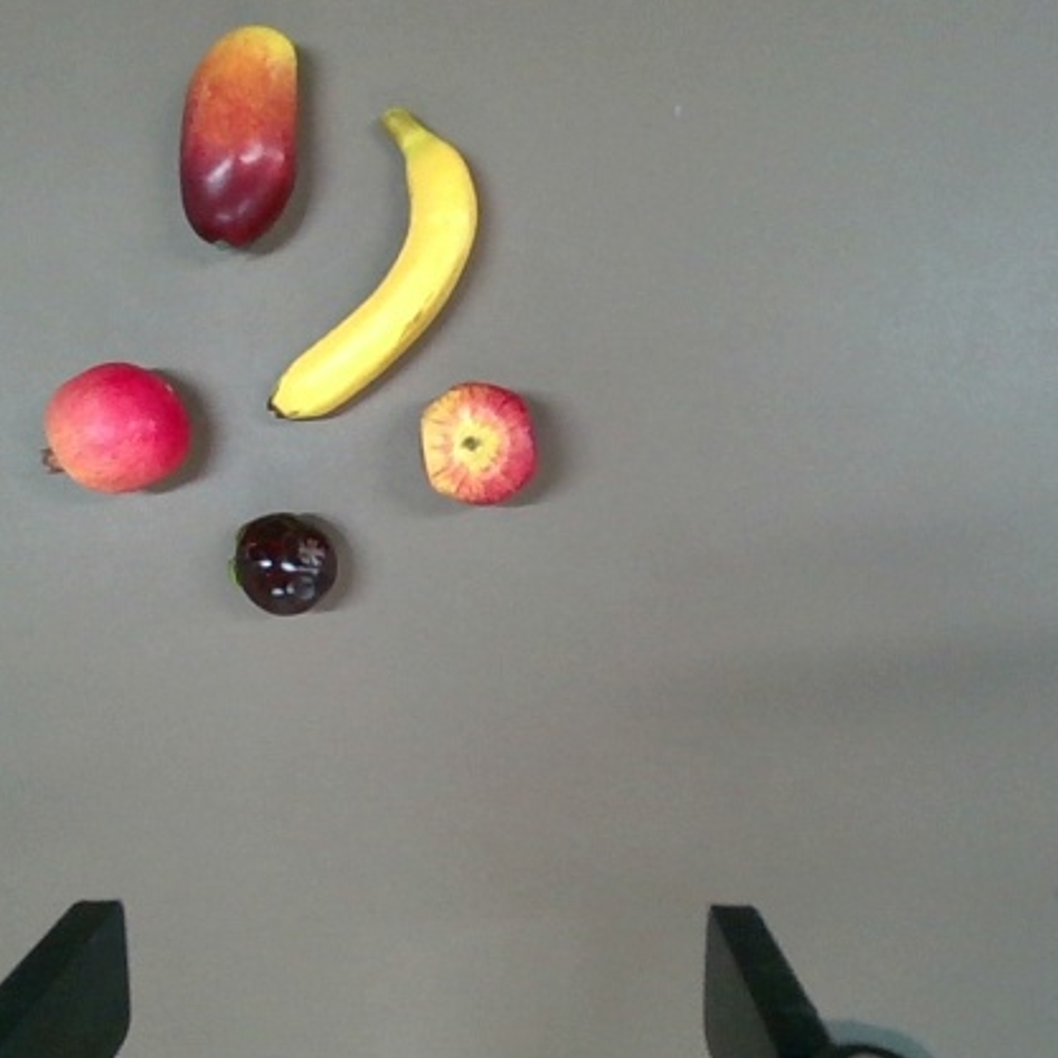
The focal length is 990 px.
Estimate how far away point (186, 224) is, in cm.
60.0
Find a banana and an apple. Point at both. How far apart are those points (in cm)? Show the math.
Banana: at (386, 320), depth ≈ 56.0 cm
Apple: at (478, 440), depth ≈ 54.0 cm
Gap across the image ≈ 8.8 cm
Depth gap = 56.0 − 54.0 = 2.0 cm
Total distance = √(gap across the image² + depth gap²) = √(8.8² + 2.0²) = 9.0 cm
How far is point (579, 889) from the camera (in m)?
0.632
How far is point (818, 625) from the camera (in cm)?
60.1
